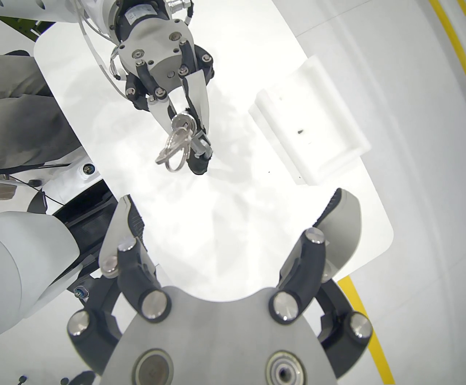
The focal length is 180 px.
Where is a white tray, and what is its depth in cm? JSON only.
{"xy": [320, 121], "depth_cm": 41.8}
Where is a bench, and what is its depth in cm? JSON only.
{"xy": [255, 55], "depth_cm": 41.4}
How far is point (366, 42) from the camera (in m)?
0.97
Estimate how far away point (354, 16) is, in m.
0.95
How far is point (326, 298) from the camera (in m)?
0.08
